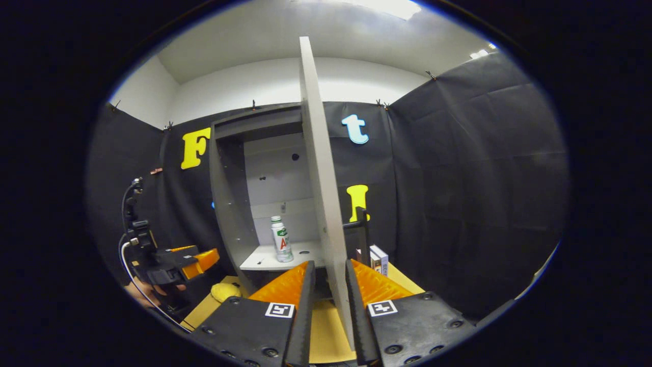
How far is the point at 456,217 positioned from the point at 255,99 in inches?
62.51

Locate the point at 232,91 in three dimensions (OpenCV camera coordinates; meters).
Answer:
(-0.727, -0.832, 0.883)

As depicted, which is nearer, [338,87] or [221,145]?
[221,145]

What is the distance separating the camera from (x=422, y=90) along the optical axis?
77.6 cm

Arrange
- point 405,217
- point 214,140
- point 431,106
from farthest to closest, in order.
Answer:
point 405,217, point 431,106, point 214,140

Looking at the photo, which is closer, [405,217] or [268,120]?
[268,120]

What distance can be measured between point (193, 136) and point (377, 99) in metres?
1.534

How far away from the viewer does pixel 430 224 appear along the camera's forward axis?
0.913 metres

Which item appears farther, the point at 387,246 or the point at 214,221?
the point at 387,246

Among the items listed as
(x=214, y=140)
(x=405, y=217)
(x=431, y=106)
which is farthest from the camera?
(x=405, y=217)

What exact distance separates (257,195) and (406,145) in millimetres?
1071

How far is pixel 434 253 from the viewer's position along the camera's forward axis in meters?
0.853

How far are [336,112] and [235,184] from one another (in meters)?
0.972

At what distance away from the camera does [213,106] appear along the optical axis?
32.85 inches

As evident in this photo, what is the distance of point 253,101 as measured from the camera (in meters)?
0.932

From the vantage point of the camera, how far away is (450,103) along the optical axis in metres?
0.617

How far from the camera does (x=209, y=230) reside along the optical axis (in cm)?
78.0

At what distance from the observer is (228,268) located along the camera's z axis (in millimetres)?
792

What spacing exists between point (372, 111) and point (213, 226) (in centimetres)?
152.9

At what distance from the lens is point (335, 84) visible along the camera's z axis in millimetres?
1204

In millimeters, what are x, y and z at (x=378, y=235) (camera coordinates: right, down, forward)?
(397, 421, 1180)

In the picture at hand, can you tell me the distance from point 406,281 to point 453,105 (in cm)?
108.2

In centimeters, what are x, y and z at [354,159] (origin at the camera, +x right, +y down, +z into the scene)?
(20.2, -23.0, 116.7)
